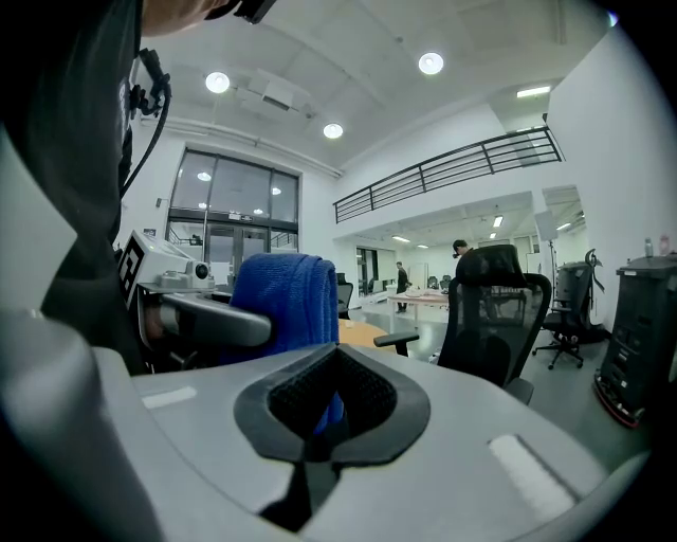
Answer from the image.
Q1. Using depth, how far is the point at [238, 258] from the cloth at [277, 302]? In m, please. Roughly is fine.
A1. About 4.4 m

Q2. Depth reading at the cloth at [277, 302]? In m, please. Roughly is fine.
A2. About 0.1 m

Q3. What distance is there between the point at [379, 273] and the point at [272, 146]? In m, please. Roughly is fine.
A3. About 5.9 m

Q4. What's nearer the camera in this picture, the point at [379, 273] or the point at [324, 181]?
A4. The point at [324, 181]

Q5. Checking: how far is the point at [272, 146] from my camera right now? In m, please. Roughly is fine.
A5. About 3.7 m

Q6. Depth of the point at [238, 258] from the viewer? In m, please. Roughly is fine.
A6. About 3.7 m

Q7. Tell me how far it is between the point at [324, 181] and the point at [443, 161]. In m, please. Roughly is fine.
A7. About 3.8 m

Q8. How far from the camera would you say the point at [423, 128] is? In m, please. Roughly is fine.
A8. About 3.1 m

